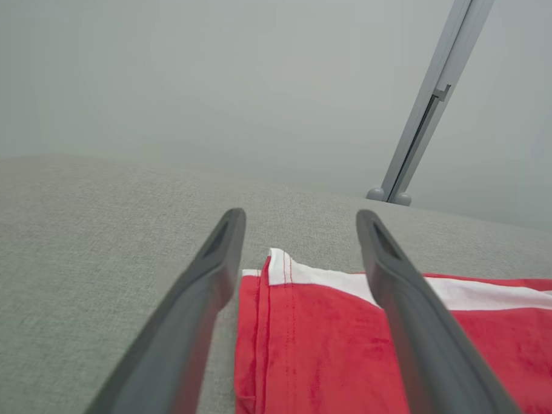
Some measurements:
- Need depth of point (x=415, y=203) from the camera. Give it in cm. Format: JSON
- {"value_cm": 74.1}
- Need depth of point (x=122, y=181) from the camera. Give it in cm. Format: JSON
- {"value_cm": 37.3}
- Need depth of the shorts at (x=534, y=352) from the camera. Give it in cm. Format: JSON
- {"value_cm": 20.0}
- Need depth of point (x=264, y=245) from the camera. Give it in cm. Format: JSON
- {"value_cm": 29.3}
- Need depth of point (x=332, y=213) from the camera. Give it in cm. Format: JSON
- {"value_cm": 36.8}
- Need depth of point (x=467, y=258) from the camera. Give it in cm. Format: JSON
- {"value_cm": 31.4}
